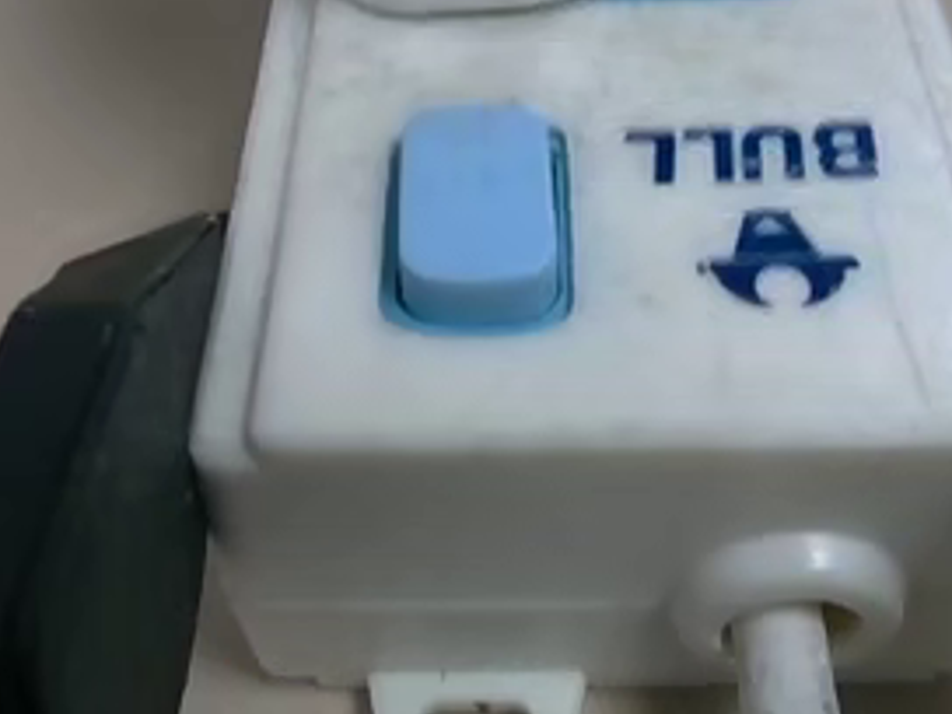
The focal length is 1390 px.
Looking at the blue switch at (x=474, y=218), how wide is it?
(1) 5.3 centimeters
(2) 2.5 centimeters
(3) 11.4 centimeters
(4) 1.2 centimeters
(4)
